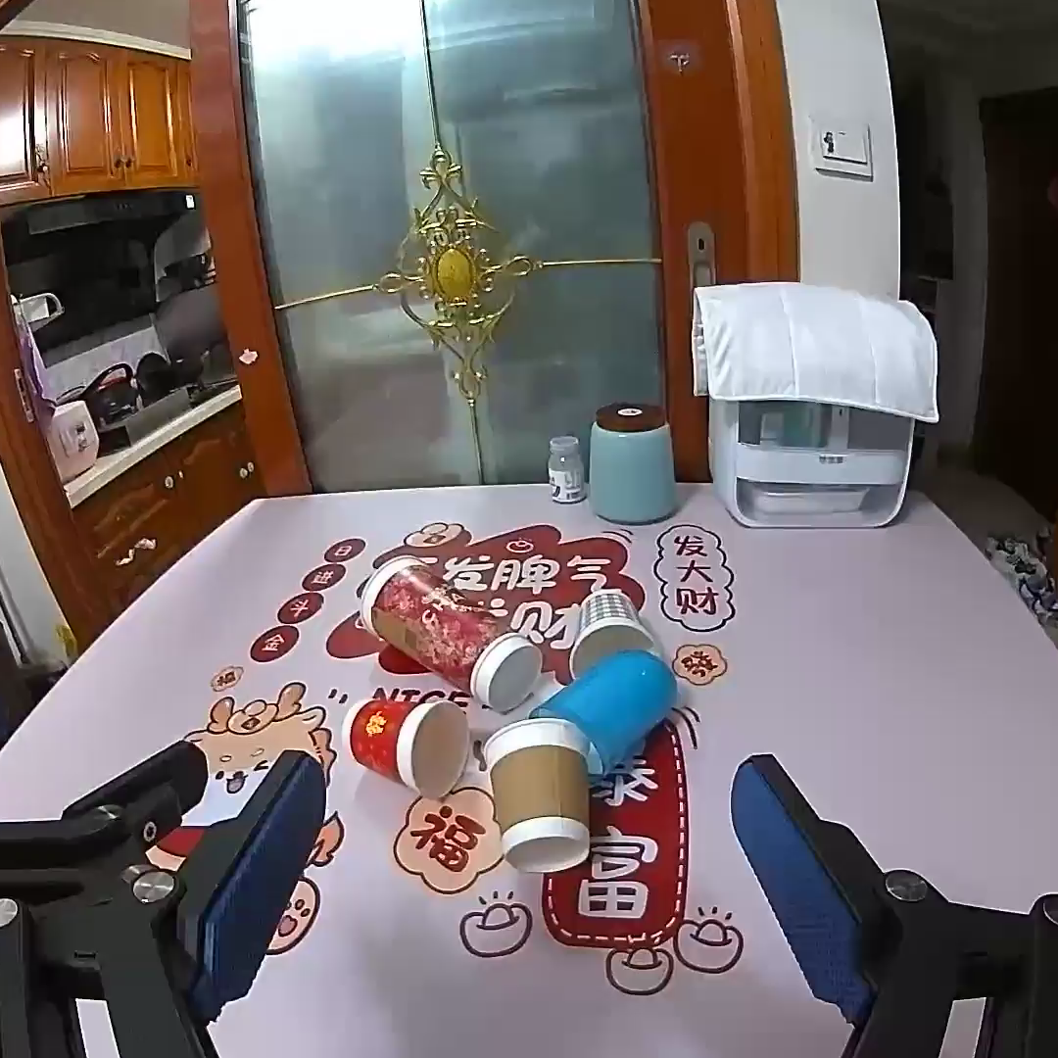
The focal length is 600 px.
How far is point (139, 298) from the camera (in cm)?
190.3
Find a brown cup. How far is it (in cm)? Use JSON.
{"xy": [539, 798], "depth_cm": 35.8}
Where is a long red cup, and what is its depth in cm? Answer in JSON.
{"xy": [449, 637], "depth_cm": 49.6}
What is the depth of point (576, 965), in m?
0.315
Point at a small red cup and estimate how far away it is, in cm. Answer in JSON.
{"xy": [405, 742], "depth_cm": 40.1}
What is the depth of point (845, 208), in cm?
60.5
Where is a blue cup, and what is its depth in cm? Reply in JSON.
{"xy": [615, 700], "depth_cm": 42.5}
